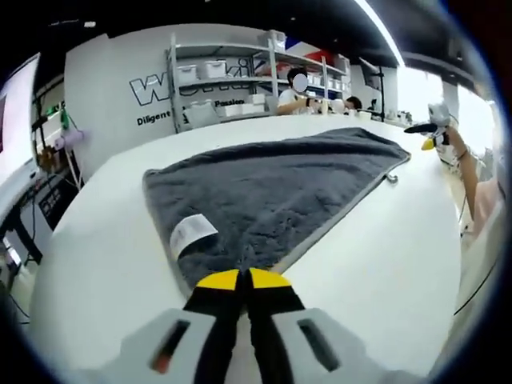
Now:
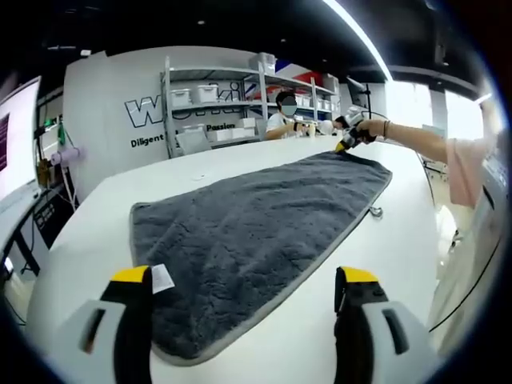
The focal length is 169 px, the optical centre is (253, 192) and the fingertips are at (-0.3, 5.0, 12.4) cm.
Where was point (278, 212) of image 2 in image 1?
[302, 170]
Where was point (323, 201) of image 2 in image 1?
[344, 163]
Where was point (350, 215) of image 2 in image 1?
[369, 176]
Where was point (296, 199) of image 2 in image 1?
[318, 161]
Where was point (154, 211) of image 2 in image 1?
[169, 174]
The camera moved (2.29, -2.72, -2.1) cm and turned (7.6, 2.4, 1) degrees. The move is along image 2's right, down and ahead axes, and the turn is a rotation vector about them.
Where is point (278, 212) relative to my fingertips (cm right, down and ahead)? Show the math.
Match in image 1: (302, 170)
Lens distortion: too large to triangulate
Depth by eye ≈ 26.8 cm
Right of the camera = (x - centre x) * depth / focal length = (278 - 253) * 26.8 / 169 = 4.0 cm
Down from the camera = (y - centre y) * depth / focal length = (212 - 192) * 26.8 / 169 = 3.2 cm
From the fingertips = (right, down, depth) - fingertips = (4.0, 3.2, 26.8) - (-0.3, 5.0, 12.4) = (4.3, -1.8, 14.4) cm
Between the fingers? no
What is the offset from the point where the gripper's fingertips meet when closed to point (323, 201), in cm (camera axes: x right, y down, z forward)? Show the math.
Match in image 1: (344, 163)
Lens distortion: too large to triangulate
Depth by eye ≈ 29.2 cm
Right of the camera ≈ 12.9 cm
Down from the camera ≈ 1.5 cm
From the fingertips = (right, down, depth) - fingertips = (12.9, 1.5, 29.2) - (-0.3, 5.0, 12.4) = (13.2, -3.5, 16.8) cm
Between the fingers? no
